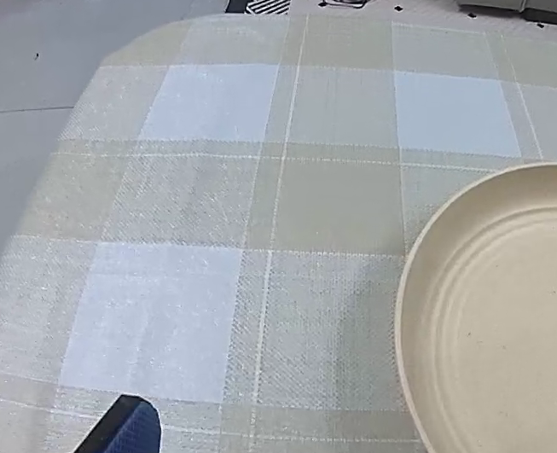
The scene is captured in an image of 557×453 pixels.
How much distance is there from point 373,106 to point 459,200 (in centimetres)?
12.6

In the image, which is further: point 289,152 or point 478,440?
point 289,152

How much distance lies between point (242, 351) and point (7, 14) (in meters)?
2.144

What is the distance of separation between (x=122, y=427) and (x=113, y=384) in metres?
0.167

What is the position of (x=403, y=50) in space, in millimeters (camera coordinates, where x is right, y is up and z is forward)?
(101, 150, 416)

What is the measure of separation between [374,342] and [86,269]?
0.564 ft

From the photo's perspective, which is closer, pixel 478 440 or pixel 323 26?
pixel 478 440

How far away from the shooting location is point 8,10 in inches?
72.47

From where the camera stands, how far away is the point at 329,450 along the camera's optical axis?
0.726 ft

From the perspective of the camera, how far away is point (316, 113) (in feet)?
1.213

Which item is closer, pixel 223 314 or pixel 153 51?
pixel 223 314

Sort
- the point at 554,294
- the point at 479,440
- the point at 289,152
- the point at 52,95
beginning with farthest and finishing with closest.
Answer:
the point at 52,95 → the point at 289,152 → the point at 554,294 → the point at 479,440

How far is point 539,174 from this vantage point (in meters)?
0.290

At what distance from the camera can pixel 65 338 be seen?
26.9 cm

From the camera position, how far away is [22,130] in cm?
132.7

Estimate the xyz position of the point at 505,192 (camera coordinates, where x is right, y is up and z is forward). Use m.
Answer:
(0.133, 0.021, 0.289)

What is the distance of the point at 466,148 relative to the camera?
345mm

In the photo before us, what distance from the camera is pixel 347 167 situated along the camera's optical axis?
0.335 metres

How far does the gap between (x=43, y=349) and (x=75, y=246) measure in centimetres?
7.1

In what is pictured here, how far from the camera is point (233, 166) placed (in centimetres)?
34.0

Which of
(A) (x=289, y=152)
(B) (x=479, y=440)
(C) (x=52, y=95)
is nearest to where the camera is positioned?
(B) (x=479, y=440)

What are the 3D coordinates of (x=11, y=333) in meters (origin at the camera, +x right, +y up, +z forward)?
(-0.156, -0.058, 0.270)

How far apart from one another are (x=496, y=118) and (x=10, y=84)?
156.7 centimetres
